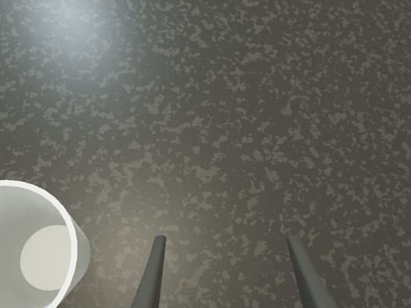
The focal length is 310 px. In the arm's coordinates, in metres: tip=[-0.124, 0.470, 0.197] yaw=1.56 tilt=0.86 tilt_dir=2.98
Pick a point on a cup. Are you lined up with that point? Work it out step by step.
Cup: at (25, 253)
Spot straight below the gripper: (192, 246)
Gap right in the picture ≈ -0.143 m
Gap up in the picture ≈ -0.008 m
Picture right, in the arm's axes = (cos(yaw), sin(yaw)) = (cos(1.56), sin(1.56)) = (0.011, 1.000)
Picture up, in the arm's axes = (-sin(yaw), cos(yaw)) = (-1.000, 0.011)
Move = gap right * picture right + gap up * picture up = -0.143 * (0.011, 1.000) + (-0.008) * (-1.000, 0.011) = (0.006, -0.143) m
Goal = tip + move = (-0.124, 0.470) + (0.006, -0.143) = (-0.118, 0.327) m
Length of the move = sqrt(0.006^2 + (-0.143)^2) = 0.143 m
Lined up (within 0.02 m)? 0.143 >= 0.02, so no
